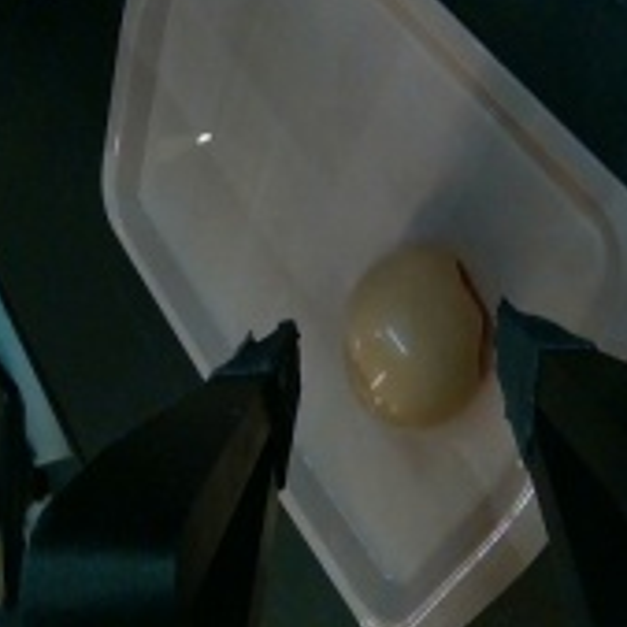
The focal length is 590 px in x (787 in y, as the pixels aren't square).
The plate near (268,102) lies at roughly 20.8 centimeters from the camera.
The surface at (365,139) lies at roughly 18.3 centimeters from the camera.
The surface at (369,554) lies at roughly 22.0 centimeters from the camera.
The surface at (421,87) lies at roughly 16.6 centimeters from the camera.
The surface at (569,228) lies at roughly 14.6 centimeters from the camera.
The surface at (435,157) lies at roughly 16.7 centimeters from the camera.
